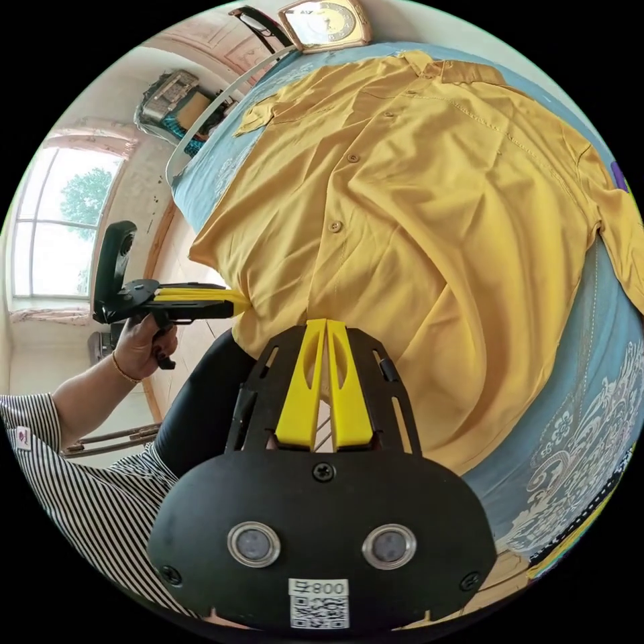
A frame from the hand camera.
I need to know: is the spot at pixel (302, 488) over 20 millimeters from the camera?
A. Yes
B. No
A
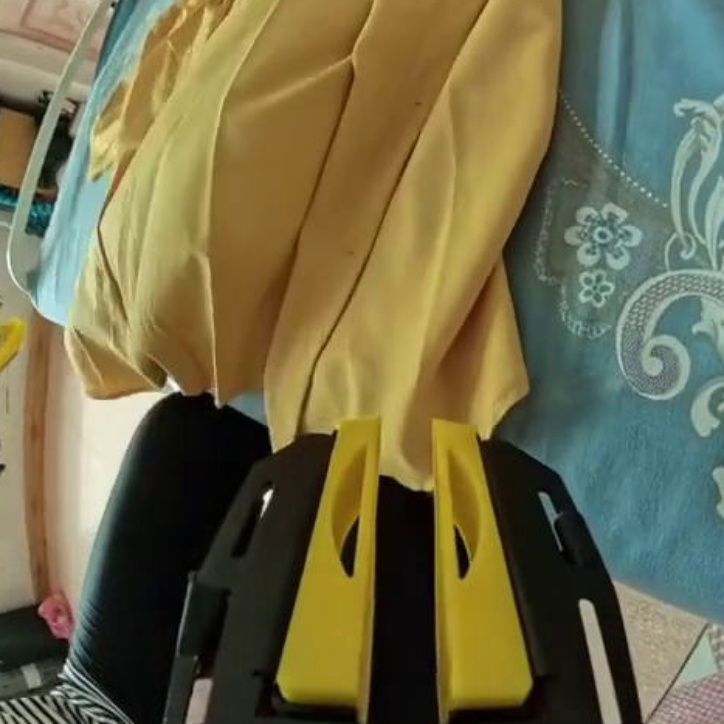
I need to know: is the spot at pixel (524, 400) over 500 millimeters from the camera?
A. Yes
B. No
B
